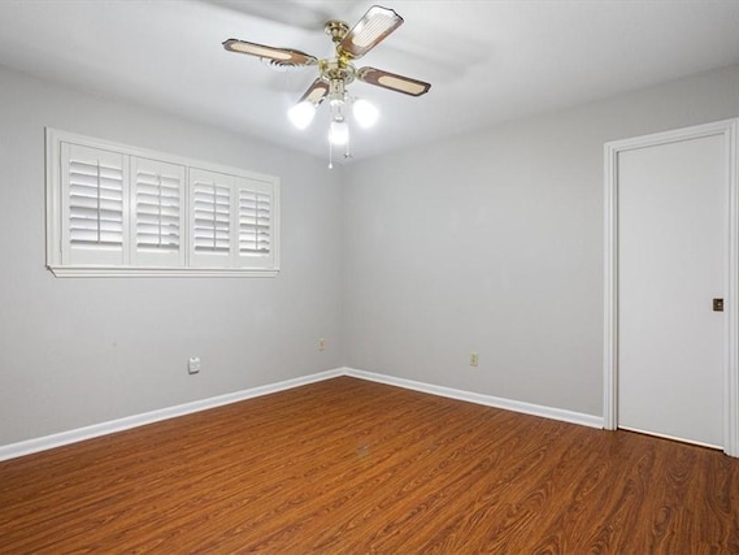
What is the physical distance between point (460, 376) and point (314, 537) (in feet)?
8.19

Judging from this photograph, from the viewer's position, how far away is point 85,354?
301 centimetres

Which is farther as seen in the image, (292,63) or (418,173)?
(418,173)

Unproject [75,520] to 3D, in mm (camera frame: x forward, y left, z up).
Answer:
(1991, 1441, -1191)

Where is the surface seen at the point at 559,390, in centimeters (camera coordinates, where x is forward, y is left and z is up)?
(351, -157, -94)

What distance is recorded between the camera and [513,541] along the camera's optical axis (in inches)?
74.4

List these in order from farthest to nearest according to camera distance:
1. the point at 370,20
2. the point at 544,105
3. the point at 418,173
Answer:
the point at 418,173
the point at 544,105
the point at 370,20

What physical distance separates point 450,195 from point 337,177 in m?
1.54

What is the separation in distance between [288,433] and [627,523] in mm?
2172

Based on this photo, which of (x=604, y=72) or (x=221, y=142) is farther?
(x=221, y=142)

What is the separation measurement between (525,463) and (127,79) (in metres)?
3.72

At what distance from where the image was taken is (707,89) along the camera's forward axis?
9.45 ft

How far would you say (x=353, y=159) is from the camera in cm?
493

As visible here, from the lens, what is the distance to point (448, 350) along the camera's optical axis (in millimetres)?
4185

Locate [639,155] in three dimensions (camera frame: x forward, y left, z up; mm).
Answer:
(3160, -2003, 906)

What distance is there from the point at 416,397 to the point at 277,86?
304cm

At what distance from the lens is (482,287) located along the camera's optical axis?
13.0 feet

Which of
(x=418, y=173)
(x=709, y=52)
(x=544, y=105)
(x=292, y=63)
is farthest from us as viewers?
(x=418, y=173)

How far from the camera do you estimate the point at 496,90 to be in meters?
3.14

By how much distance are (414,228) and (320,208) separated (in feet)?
3.81

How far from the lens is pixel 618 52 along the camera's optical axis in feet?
8.58

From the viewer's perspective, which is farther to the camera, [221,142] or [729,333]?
[221,142]

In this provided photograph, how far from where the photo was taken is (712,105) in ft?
9.39
